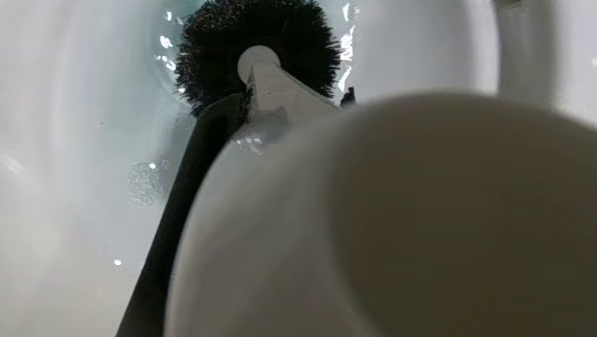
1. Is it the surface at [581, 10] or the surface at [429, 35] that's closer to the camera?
surface at [581, 10]
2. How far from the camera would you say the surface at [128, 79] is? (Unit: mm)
375
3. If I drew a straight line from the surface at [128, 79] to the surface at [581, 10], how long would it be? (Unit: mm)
248
